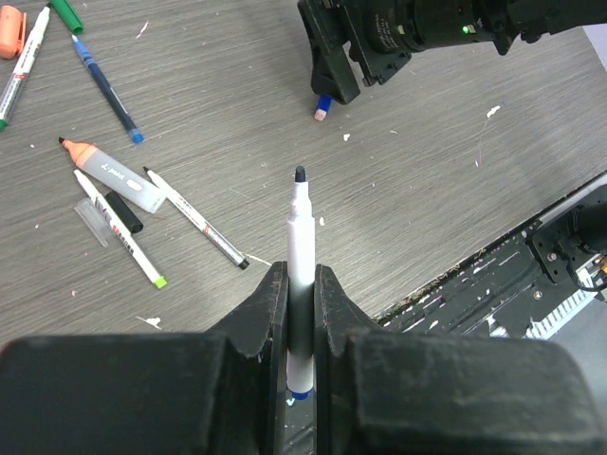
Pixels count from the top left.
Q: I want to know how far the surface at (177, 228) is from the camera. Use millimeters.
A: 347 mm from the camera.
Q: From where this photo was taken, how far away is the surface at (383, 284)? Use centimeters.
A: Approximately 40.3 cm.
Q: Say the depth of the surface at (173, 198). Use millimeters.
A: Estimated at 345 mm.
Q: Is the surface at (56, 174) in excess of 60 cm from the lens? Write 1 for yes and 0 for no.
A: 0
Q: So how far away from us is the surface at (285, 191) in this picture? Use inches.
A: Roughly 15.3 in from the viewpoint.
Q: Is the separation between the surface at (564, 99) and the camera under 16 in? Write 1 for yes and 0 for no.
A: 0
